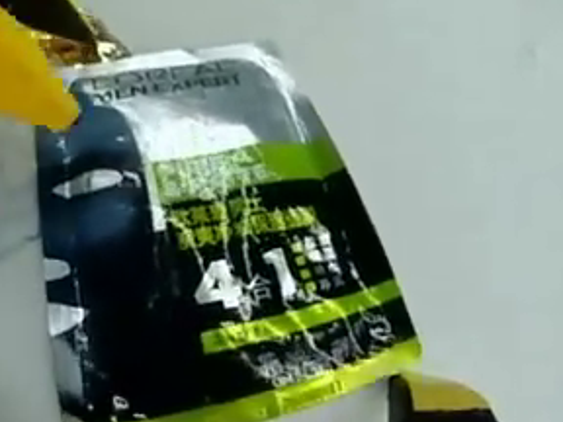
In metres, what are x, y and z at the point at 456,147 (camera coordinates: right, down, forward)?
(0.091, -0.031, 0.198)

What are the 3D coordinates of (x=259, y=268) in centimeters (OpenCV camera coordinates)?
(-0.7, 1.9, 14.0)

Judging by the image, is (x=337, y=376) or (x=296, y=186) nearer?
(x=337, y=376)

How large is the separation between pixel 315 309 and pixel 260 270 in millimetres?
23

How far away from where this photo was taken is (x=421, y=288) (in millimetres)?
153

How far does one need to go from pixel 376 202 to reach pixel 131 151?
10.0cm

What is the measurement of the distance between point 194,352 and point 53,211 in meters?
0.070

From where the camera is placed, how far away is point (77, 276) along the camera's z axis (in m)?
0.122

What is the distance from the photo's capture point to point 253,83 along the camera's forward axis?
0.184 m

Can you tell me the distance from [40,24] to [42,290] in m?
0.121

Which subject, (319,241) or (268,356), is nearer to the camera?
(268,356)

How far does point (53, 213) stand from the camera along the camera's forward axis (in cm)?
13.0

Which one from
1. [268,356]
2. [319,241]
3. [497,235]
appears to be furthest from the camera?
[497,235]

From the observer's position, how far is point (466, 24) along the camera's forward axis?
0.921 ft

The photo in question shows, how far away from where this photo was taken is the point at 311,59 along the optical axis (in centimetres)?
20.6

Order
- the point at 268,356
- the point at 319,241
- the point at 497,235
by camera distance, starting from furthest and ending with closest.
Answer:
the point at 497,235
the point at 319,241
the point at 268,356

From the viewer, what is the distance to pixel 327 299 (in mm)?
141

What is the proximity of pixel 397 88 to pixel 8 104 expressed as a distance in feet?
0.603

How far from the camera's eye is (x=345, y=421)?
12.2 cm

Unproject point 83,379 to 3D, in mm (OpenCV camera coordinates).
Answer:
(-57, 52, 107)

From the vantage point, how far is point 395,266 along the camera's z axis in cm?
15.5

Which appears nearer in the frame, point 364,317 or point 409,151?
point 364,317

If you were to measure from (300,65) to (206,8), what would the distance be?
0.214 ft
